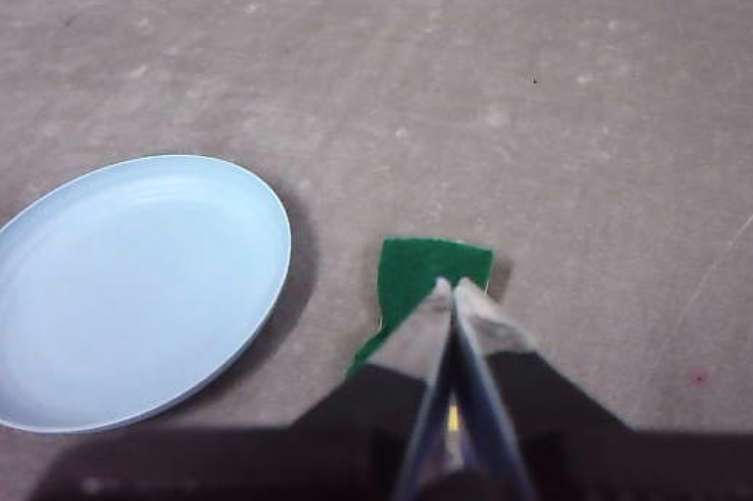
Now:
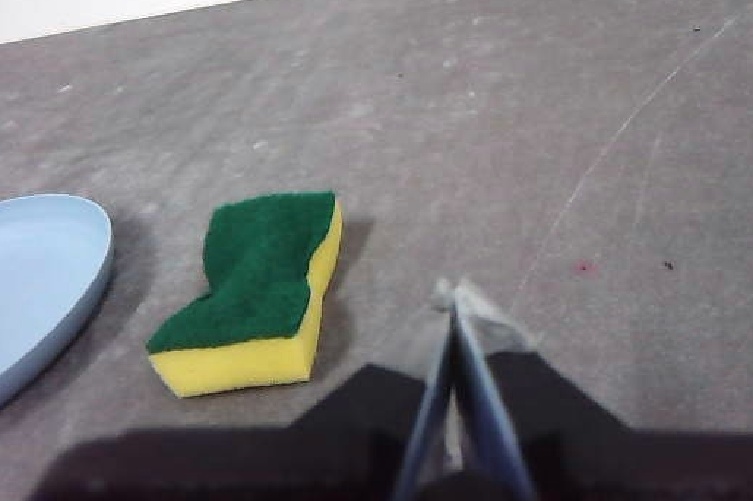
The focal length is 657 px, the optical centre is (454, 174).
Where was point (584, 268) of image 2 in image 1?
[700, 378]
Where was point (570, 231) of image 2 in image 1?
[691, 333]
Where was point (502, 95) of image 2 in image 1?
[635, 142]
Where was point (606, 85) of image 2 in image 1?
[736, 161]
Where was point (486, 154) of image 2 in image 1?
[617, 215]
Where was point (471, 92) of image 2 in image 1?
[605, 128]
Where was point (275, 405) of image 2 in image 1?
hidden
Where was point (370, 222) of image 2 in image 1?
[510, 267]
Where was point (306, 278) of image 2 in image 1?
hidden
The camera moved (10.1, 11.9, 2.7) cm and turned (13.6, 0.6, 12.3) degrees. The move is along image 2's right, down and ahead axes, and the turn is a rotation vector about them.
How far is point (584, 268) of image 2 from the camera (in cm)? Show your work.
In image 1: (700, 378)
Lens distortion: small
Without the rotation = (700, 378) rotated by (-13.6, -0.6, -12.3) degrees = (775, 498)
Disparity in y = 498 − 268 = 230 px
Pixels from centre = 498 − 174 = 324 px
Depth = (focal length × move down − pixels from centre × move ahead) ÷ disparity = (657 × 11.9 − 324 × 2.7) ÷ 230 = (7818.3 − 874.8) ÷ 230 = 6943.5 ÷ 230 = 30.2 cm
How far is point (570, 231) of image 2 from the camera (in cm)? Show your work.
In image 1: (691, 333)
Lens distortion: small
Without the rotation = (691, 333) rotated by (-13.6, -0.6, -12.3) degrees = (750, 449)
Disparity in y = 449 − 231 = 218 px
Pixels from centre = 449 − 174 = 275 px
Depth = (focal length × move down − pixels from centre × move ahead) ÷ disparity = (657 × 11.9 − 275 × 2.7) ÷ 218 = (7818.3 − 742.5) ÷ 218 = 7075.8 ÷ 218 = 32.5 cm
